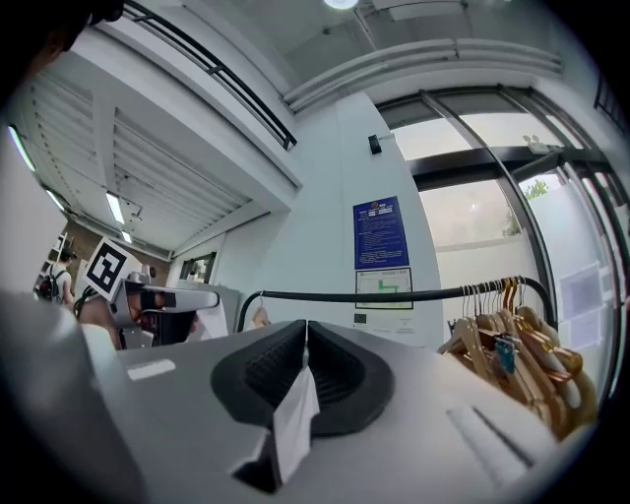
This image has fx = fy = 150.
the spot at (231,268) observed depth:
1.62 m.
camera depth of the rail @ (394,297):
0.34 m.
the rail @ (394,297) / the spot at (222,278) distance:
1.88 m.
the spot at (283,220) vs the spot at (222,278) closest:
The spot at (283,220).
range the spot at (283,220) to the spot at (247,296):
0.79 m.
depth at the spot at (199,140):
0.71 m.
